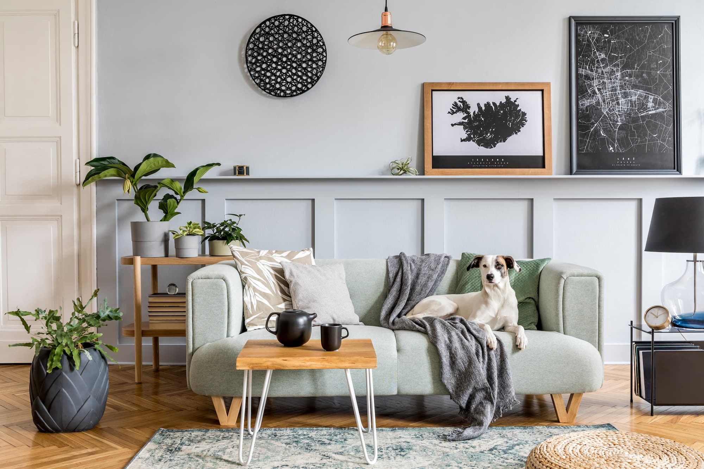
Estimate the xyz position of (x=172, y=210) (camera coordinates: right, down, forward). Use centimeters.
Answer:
(-113, -15, 340)

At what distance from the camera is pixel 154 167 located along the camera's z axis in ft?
11.0

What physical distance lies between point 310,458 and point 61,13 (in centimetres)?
336

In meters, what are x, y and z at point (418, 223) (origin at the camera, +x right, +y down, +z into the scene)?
(0.46, -0.07, 3.71)

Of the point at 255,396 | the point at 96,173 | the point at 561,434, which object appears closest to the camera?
the point at 561,434

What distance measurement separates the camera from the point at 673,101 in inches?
145

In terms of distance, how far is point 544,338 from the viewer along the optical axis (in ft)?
8.22

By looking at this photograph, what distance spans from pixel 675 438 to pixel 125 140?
3598 millimetres

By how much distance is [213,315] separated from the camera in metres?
2.51

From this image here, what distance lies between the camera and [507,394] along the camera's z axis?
2.40 m

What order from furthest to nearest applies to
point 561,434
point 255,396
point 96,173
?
point 96,173
point 255,396
point 561,434

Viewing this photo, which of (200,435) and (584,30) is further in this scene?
(584,30)

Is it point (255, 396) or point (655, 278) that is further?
point (655, 278)

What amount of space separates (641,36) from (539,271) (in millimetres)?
1995

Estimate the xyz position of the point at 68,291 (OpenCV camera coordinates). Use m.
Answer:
(-1.95, 0.39, 3.70)

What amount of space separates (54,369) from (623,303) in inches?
136

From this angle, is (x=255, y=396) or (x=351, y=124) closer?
(x=255, y=396)

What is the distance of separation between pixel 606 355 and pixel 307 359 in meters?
2.64

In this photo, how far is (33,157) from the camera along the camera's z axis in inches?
145

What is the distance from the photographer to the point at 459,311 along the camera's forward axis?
2818 millimetres

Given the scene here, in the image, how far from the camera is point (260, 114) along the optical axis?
3695 millimetres

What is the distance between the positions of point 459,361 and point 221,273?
46.4 inches

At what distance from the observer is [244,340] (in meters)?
2.47
